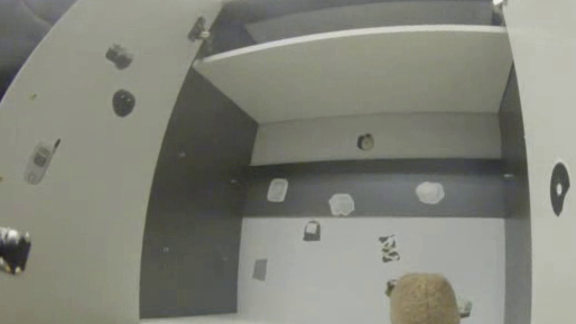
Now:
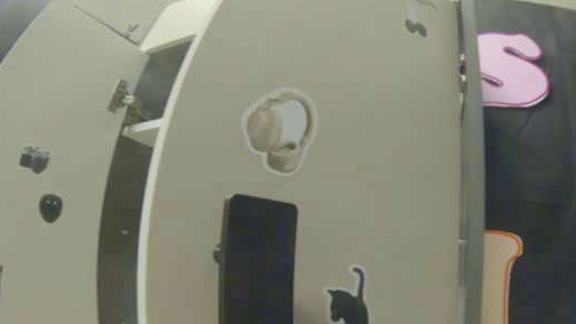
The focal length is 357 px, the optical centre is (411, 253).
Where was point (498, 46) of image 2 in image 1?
hidden
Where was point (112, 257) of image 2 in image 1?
[169, 173]
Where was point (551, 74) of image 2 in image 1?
hidden
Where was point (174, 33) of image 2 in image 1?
out of view
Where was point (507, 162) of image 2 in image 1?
hidden
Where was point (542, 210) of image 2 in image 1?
out of view
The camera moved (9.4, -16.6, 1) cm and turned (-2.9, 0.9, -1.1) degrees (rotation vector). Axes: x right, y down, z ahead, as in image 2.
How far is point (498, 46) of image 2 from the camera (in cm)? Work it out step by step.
Match in image 1: hidden, so can't triangulate
Depth ≈ 68.1 cm
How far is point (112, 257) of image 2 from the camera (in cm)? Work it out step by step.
Match in image 1: (169, 173)
Lens distortion: too large to triangulate
Depth ≈ 40.0 cm
